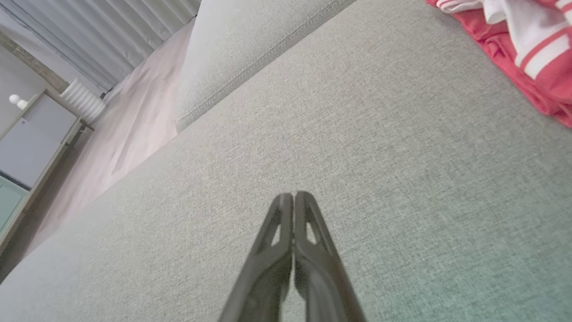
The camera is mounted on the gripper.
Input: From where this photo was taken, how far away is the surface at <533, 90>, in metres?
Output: 0.154m
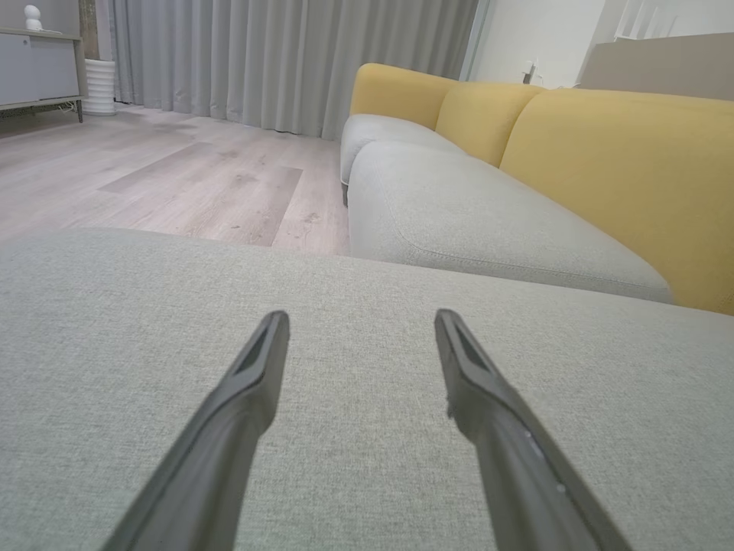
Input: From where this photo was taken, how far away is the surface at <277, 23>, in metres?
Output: 3.105m
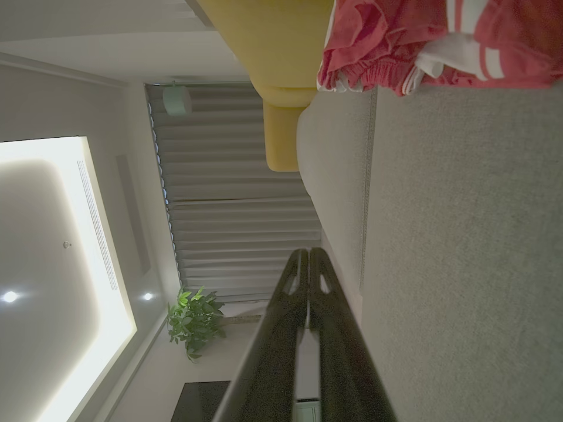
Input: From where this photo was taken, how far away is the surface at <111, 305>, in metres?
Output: 3.231m
